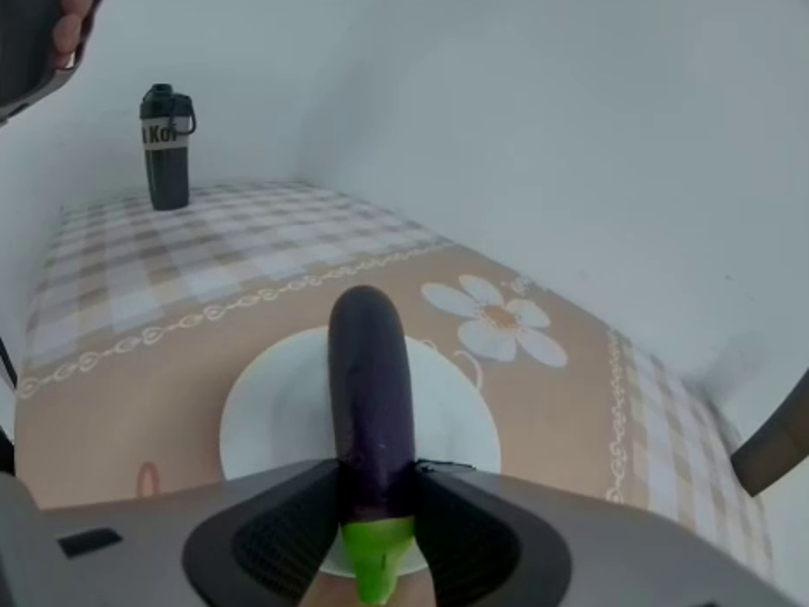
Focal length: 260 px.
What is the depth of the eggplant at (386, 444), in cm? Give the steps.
Actual span ≈ 3.4 cm
Endpoints: (335, 448), (414, 442)
Span in pixels = √((414 - 335)² + (448 - 442)²) = 79 px
Depth = focal length × actual span / span in pixels = 260 × 3.4 / 79 = 11.2 cm
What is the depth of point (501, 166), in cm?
38.9
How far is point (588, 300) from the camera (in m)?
0.376
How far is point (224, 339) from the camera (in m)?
0.199
